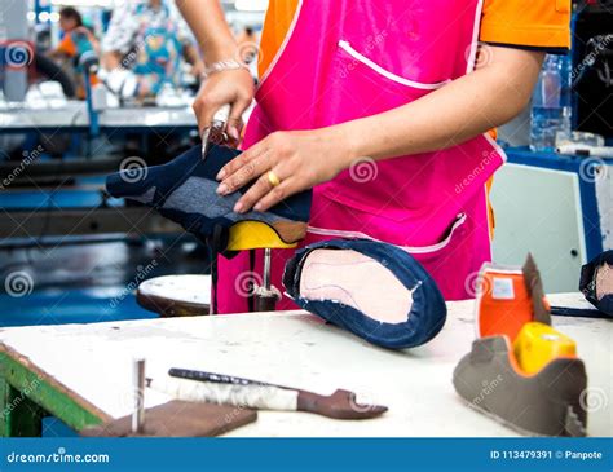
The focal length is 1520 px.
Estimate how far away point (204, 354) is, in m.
1.79
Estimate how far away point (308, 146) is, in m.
1.93
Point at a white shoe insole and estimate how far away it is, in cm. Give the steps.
Location: (356, 285)
Edges: (304, 264), (411, 305)
Apparent size = √((411 - 304)² + (305 - 264)²) = 115 px
Physical size ≈ 14.0 cm
Distance = focal length × physical size / apparent size = 1520 × 14.0 / 115 = 185.0 cm
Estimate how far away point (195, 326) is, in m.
1.91
